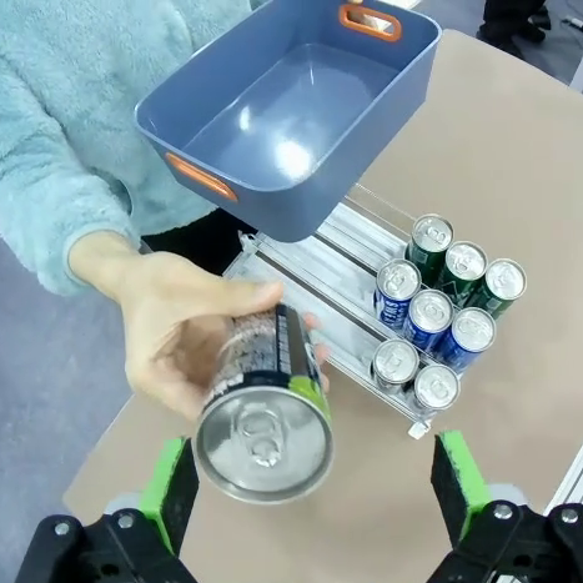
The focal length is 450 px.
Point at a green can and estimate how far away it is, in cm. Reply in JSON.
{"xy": [431, 236], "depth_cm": 52.7}
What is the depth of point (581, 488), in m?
0.651
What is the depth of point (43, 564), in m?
0.074
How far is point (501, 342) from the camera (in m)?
0.619
